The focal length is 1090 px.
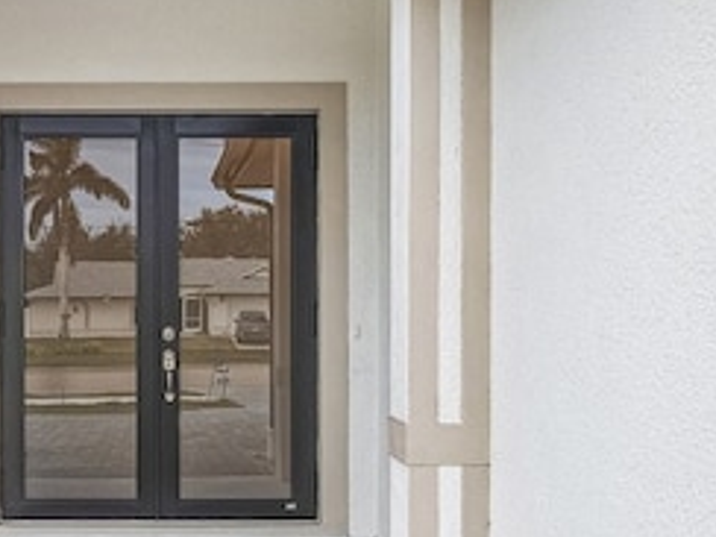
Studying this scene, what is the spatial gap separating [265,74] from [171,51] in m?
0.55

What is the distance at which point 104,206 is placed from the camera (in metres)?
6.14

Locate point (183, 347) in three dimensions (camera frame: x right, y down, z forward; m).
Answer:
(-1.00, 0.45, 6.20)

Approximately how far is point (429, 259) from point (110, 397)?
2.64 meters

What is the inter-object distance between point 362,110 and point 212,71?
879 millimetres

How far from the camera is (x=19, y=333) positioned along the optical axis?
19.8 feet

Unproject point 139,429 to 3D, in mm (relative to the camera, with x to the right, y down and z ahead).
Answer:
(-1246, 927, 6151)

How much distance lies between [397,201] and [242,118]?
2.16 metres

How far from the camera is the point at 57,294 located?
6.10 m

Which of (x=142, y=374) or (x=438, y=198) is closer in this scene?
(x=438, y=198)

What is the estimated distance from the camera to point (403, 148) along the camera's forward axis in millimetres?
4313

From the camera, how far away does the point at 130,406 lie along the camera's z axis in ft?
20.2

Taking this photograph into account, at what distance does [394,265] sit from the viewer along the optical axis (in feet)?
14.4

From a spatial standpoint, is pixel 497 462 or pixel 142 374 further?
pixel 142 374

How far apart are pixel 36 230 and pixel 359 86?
2017mm

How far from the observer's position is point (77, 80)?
6052 mm

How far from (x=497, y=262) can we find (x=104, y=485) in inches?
119

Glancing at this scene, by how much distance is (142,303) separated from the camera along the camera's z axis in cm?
616

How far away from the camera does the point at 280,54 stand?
6.27m

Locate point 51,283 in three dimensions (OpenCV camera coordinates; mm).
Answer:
(-1751, 81, 6093)
